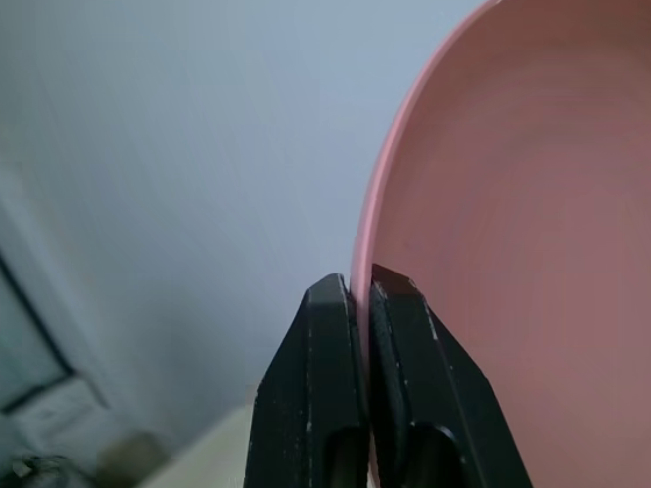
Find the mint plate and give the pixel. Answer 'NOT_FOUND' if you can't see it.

NOT_FOUND

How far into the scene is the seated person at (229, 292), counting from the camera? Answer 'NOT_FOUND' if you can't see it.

NOT_FOUND

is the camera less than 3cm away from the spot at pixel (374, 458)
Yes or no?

no

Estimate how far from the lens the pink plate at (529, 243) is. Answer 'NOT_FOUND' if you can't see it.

13.5cm

